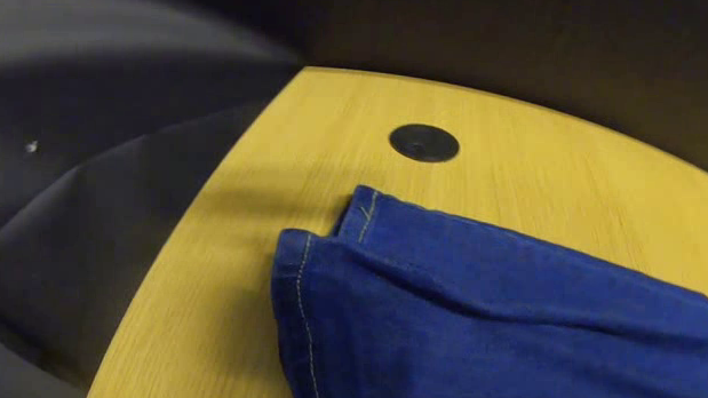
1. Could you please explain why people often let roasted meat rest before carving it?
Resting helps the meat keep its juices when it is cut.
2. What is the distance between the camera and the tabletop @ column 535, row 173?
I'd estimate 26.8cm.
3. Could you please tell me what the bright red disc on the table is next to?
The disc is actually black rather than red, and it is near the ends of the denim legs.
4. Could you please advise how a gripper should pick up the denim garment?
Pinch a hem and lift gently.
5. camera to the point at column 116, row 108 distance pls
The depth is 32.4cm.
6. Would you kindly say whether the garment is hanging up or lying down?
It is lying down on the table.
7. I'd like to know the distance between the yellow wooden table @ column 169, row 397 and the tabletop @ column 535, row 173.
~29.7cm
